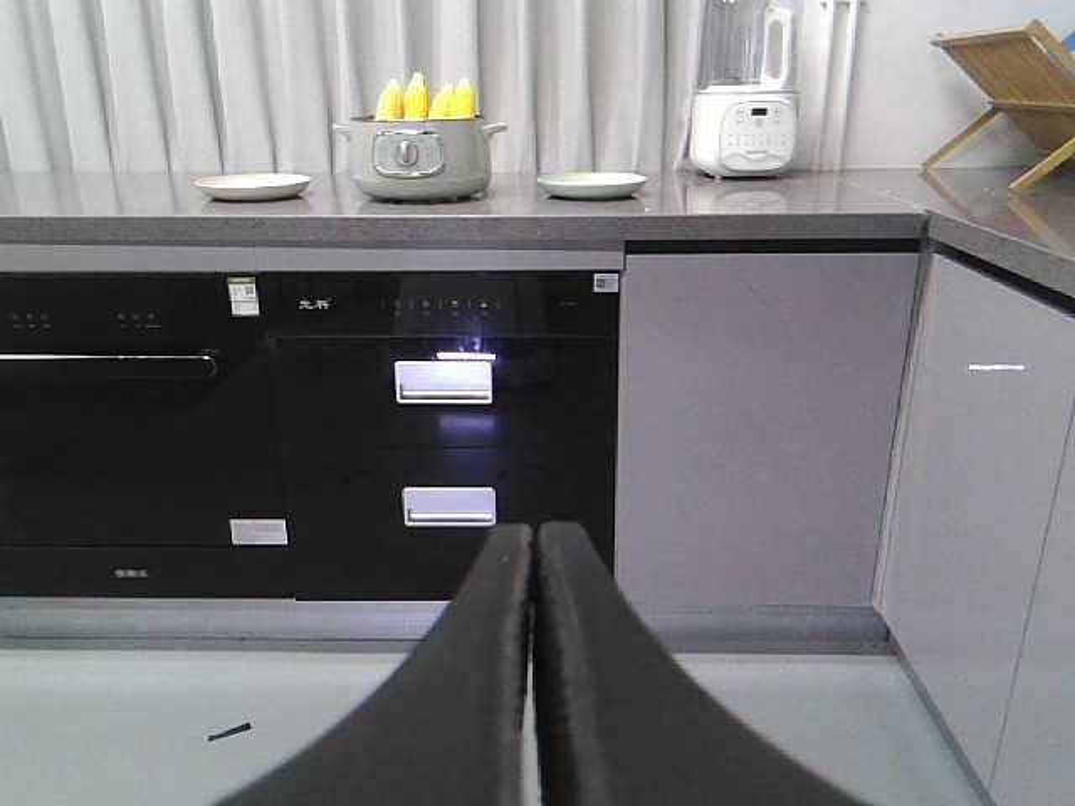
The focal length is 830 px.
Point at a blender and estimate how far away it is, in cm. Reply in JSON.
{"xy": [744, 109], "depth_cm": 163.9}
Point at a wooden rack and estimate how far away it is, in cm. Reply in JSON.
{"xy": [1020, 66], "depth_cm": 150.3}
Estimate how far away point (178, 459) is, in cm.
147.0
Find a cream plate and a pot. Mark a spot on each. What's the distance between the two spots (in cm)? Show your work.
Cream plate: pixel (286, 188), depth ≈ 146.1 cm
Pot: pixel (412, 160), depth ≈ 136.6 cm
Difference across the image ≈ 23.5 cm
Depth difference = 146.1 - 136.6 = 9.5 cm
Straight-line distance = √(difference across the image² + depth difference²) = √(23.5² + 9.5²) = 25.3 cm
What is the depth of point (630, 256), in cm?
132.2
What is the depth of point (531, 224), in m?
1.299
